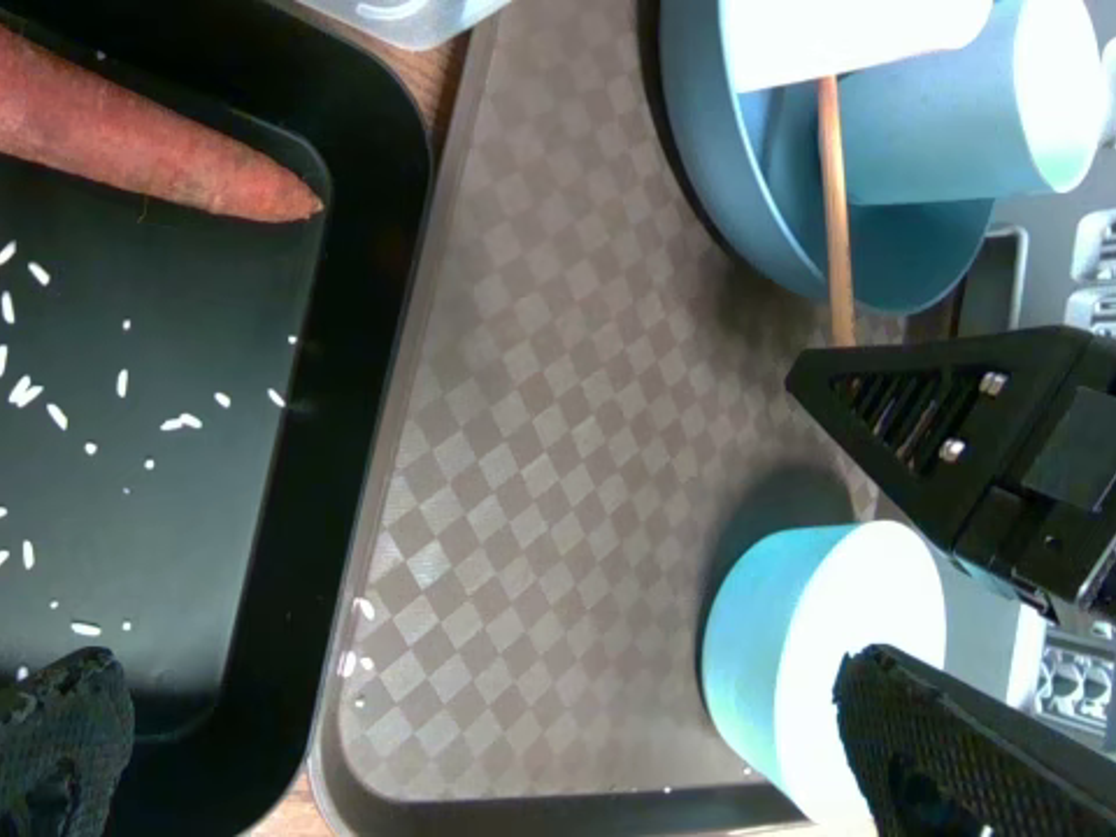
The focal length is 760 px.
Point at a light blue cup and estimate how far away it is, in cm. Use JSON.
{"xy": [833, 591], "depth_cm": 27.5}
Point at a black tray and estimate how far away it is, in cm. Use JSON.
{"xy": [249, 282], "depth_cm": 19.8}
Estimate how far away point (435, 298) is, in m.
0.231
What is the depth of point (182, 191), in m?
0.174
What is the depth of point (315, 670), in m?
0.178
